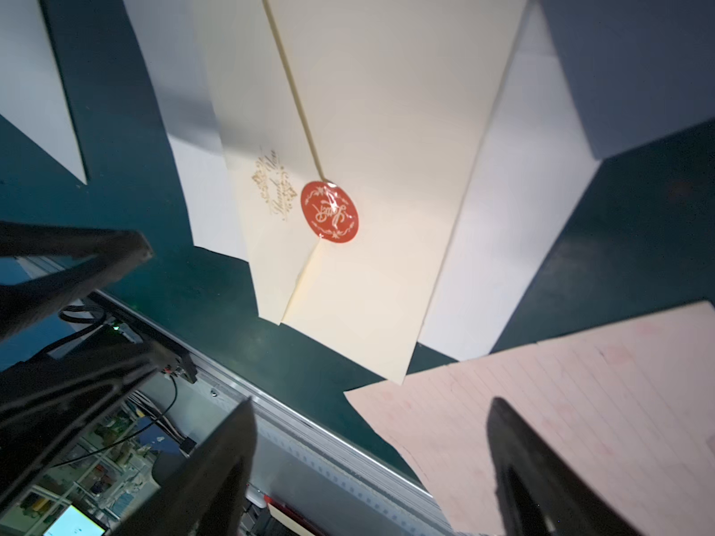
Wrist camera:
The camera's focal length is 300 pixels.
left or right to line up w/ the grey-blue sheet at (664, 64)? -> right
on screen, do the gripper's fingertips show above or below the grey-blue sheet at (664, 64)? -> below
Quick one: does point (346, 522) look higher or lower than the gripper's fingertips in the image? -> lower
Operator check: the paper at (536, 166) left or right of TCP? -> right
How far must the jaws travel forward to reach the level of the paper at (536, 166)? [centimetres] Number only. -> 3.2
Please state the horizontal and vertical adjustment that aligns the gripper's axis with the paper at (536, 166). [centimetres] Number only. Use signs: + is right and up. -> 5.2, 6.8
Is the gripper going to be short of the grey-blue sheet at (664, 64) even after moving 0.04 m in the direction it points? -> no
